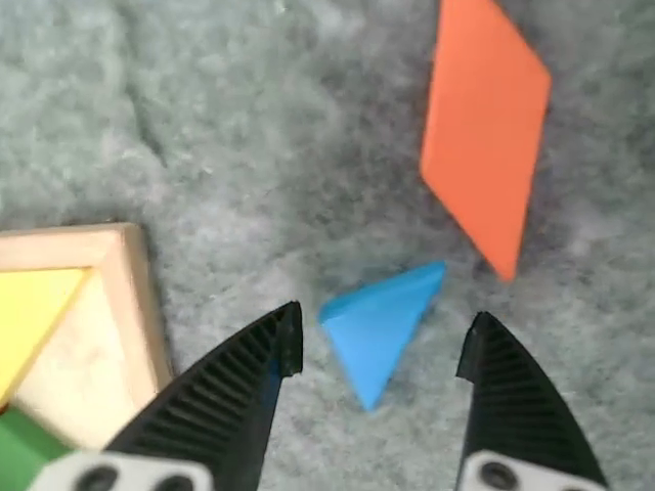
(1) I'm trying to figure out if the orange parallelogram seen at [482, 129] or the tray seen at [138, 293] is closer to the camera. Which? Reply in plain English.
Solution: The orange parallelogram, it seems.
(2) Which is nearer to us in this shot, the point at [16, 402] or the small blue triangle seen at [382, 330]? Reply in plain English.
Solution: The small blue triangle seen at [382, 330].
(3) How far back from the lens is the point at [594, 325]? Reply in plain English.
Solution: About 12.1 cm from the camera.
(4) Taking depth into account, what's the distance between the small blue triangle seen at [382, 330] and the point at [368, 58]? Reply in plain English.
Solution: It's about 7.0 cm.
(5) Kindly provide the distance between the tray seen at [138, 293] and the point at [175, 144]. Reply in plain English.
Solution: I get 4.3 cm.
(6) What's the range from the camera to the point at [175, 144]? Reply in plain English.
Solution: Around 12.7 cm.
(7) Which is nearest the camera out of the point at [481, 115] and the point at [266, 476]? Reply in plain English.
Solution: Should be the point at [481, 115].
